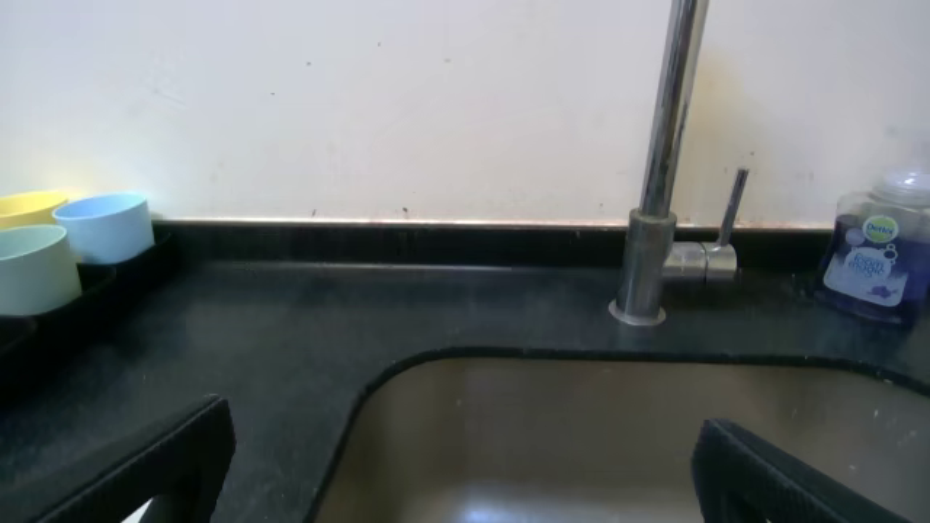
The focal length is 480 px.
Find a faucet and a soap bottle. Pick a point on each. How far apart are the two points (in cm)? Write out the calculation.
Faucet: pixel (660, 259), depth ≈ 38.4 cm
Soap bottle: pixel (874, 276), depth ≈ 39.4 cm
Gap in the image plane ≈ 18.4 cm
Depth gap = 39.4 - 38.4 = 1.0 cm
Distance = sqrt(gap in the image plane^2 + depth gap^2) = sqrt(18.4^2 + 1.0^2) = 18.4 cm
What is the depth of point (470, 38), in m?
0.432
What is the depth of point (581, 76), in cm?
43.9
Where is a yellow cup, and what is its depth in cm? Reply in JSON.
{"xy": [26, 208], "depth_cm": 47.8}
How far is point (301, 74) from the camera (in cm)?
45.7
